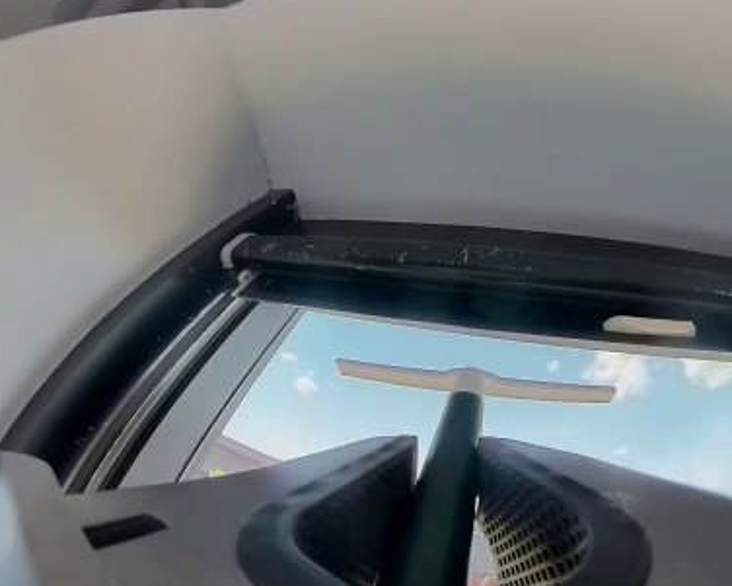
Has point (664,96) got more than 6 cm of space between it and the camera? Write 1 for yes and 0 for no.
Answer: 1
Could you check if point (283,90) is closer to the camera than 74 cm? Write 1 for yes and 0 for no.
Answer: 1
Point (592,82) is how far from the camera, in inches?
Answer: I'd estimate 7.2 in.
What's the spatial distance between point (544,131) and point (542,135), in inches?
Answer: The distance is about 0.2 in.
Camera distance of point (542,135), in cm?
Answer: That's 24.0 cm.
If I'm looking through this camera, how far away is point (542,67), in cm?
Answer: Depth: 20.0 cm.
